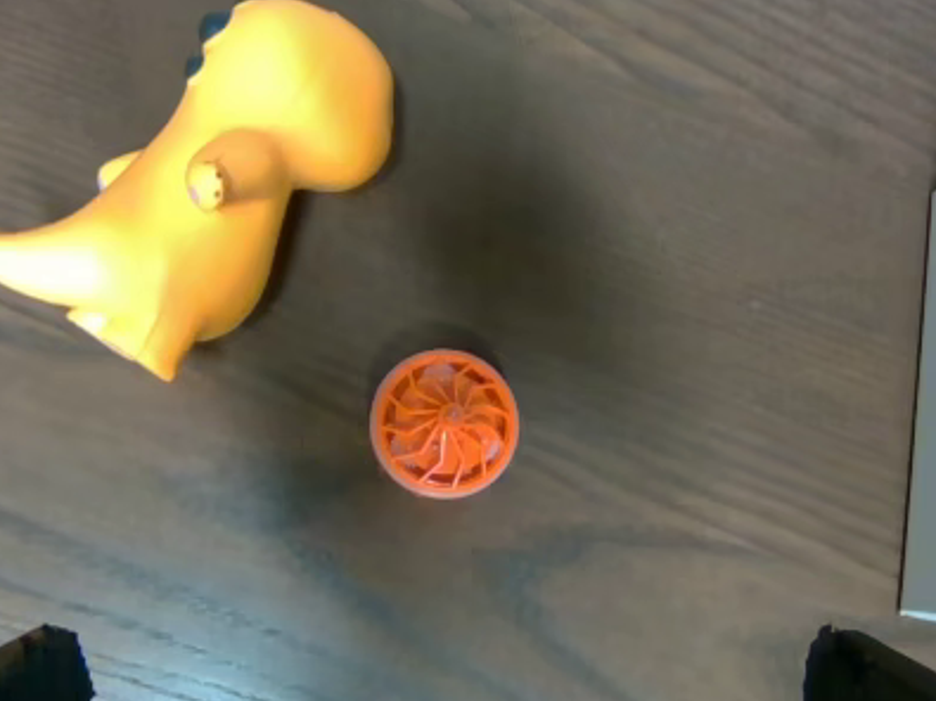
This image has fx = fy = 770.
Panning which way, right or left, would bring the orange toy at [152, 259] through the centre of the view before it exits?
Answer: Left
Listing the orange disc and the orange toy by position from left to right, someone accidentally reversed the order. Which ended up first, the orange disc or the orange toy?
Answer: The orange disc
